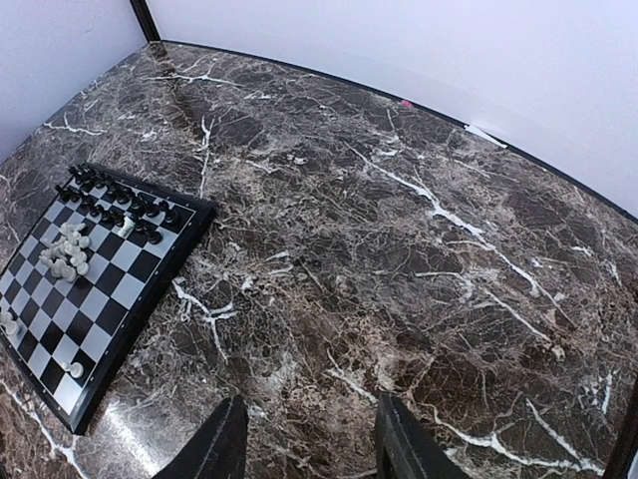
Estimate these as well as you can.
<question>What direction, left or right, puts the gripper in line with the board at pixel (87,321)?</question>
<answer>left</answer>
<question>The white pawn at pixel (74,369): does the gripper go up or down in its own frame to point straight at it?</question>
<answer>down</answer>
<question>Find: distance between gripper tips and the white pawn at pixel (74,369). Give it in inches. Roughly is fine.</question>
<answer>roughly 12 inches</answer>
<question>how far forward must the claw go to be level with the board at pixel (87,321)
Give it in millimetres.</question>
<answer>roughly 171 millimetres</answer>
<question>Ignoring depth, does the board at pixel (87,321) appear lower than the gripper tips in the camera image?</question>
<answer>no</answer>
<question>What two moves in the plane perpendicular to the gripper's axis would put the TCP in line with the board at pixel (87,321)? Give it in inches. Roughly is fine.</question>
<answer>9 inches left, then 5 inches down</answer>
